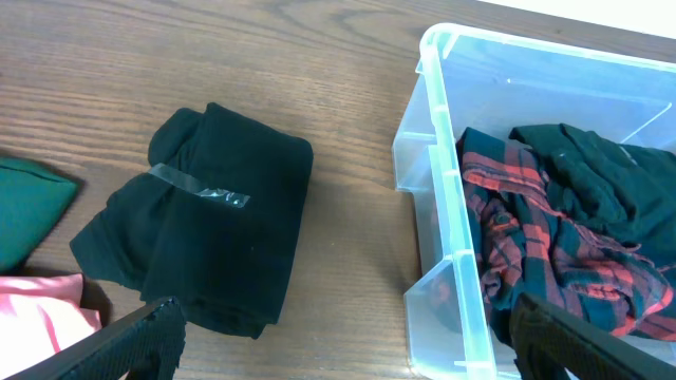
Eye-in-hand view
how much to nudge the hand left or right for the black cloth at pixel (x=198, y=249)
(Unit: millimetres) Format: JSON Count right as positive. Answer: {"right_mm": -101}
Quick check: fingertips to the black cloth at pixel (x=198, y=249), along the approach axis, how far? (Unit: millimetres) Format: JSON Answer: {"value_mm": 129}
